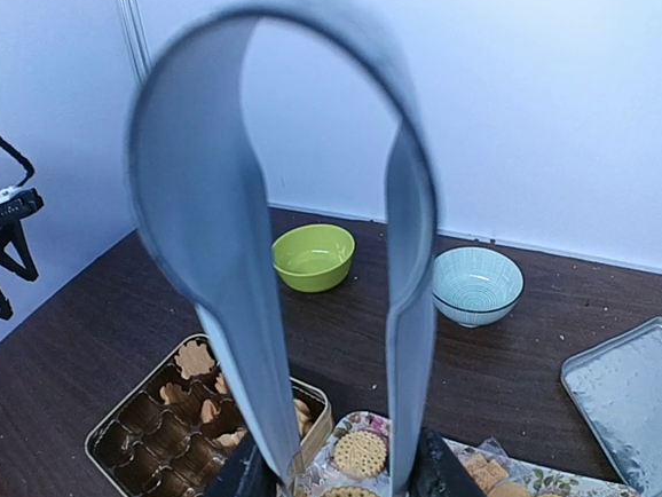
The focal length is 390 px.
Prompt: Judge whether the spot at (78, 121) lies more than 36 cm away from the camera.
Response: yes

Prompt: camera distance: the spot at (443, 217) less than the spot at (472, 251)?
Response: no

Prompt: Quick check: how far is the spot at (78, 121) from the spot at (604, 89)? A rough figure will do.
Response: 87 cm

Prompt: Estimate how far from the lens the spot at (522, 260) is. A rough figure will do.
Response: 51 cm

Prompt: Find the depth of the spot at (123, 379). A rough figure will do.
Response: 42 cm

